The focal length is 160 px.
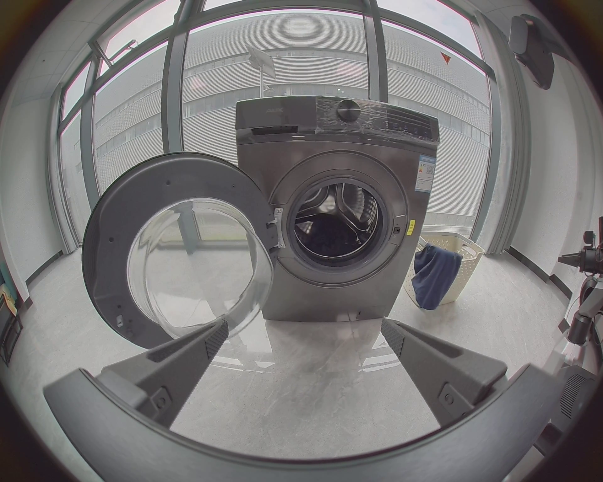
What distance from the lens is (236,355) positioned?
0.548 metres

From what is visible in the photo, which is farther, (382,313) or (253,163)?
(382,313)

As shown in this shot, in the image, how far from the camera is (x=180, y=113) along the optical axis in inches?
33.39

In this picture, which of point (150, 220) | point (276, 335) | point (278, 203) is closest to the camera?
point (150, 220)

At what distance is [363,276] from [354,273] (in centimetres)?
4.3

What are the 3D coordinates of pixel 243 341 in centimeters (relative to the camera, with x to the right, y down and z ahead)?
(-24.6, 43.0, 60.7)

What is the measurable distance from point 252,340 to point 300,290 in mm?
317

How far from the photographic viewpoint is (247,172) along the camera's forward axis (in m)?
0.417

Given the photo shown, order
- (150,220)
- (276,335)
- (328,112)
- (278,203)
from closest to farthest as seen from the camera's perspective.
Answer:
(150,220), (328,112), (278,203), (276,335)

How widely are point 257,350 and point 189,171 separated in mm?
663

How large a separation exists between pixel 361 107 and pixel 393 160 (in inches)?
6.59

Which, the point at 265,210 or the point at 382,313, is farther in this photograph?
the point at 382,313

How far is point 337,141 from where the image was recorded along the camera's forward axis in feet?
1.218

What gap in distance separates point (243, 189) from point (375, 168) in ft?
1.145

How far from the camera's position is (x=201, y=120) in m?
0.938

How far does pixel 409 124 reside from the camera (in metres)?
0.332

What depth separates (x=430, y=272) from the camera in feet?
1.974

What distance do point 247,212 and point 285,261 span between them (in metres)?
0.246

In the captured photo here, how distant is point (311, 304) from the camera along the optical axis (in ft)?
2.086

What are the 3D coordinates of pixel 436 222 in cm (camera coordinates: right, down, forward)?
(133.3, -18.4, 131.6)

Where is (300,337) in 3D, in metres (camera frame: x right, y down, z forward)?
(-0.003, 0.416, 0.636)

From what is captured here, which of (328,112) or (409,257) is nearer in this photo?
(328,112)

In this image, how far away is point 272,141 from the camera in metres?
0.377
